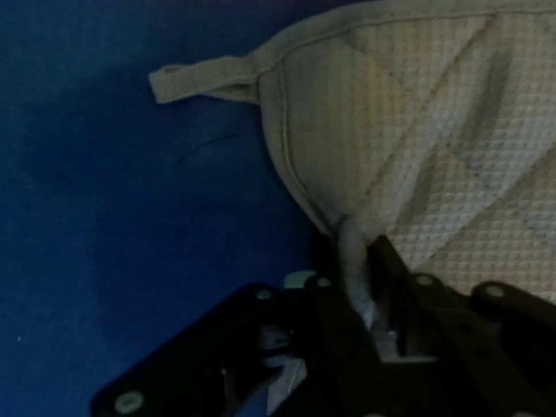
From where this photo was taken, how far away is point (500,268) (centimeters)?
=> 17.7 cm
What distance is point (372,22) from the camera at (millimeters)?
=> 161 mm
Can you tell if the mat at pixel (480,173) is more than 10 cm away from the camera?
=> Yes
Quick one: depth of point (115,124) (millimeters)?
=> 174 mm
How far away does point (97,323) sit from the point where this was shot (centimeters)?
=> 18.5 cm
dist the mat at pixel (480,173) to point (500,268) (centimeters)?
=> 4.1 cm
